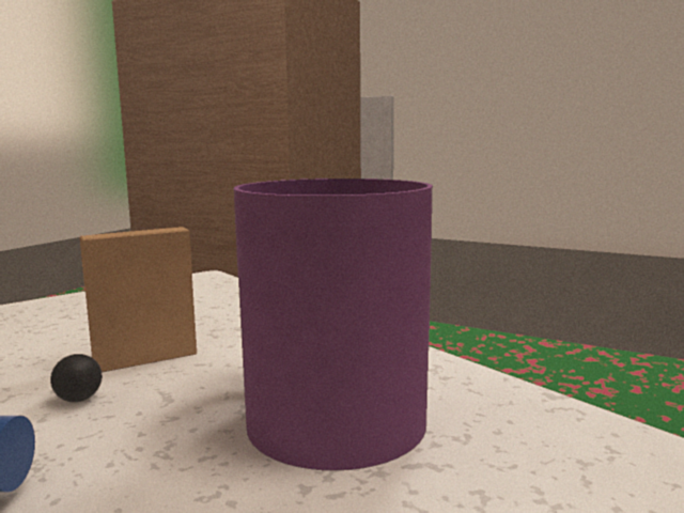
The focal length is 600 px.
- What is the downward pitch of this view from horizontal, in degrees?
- around 12 deg
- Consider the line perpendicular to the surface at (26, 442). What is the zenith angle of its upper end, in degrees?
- around 90 deg
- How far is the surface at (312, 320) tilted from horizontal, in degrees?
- around 90 deg
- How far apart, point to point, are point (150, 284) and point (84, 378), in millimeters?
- around 78 mm
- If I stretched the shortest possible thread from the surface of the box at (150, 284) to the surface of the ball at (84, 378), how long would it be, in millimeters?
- around 25 mm
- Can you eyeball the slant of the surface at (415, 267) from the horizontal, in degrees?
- around 90 deg
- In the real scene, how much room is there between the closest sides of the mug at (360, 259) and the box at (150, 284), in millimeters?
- around 60 mm
